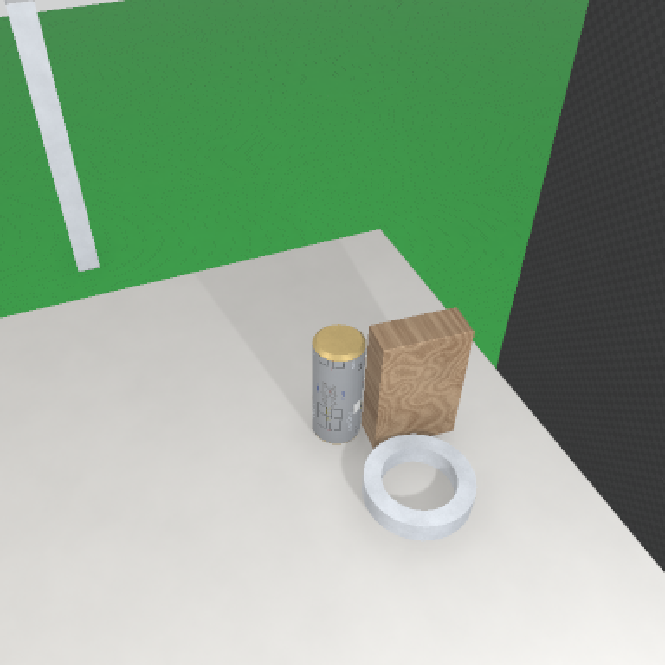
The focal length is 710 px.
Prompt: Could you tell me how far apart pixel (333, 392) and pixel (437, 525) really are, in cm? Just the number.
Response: 16.1

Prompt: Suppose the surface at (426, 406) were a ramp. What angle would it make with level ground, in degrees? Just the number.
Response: 90

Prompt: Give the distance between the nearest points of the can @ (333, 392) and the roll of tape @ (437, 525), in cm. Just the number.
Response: 3.4

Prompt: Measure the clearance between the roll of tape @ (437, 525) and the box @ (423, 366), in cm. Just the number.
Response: 0.6

